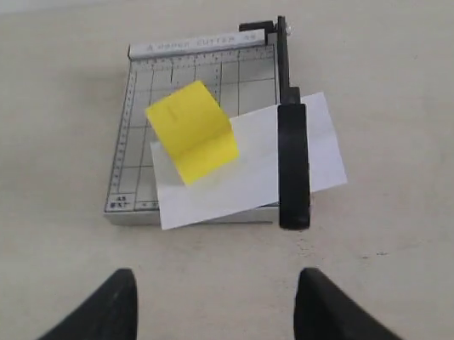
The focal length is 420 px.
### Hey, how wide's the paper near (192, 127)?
Roughly 6.2 cm.

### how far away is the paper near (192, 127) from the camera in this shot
The depth is 36.6 cm.

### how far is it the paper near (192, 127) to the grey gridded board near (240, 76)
Around 12.8 cm, point to point.

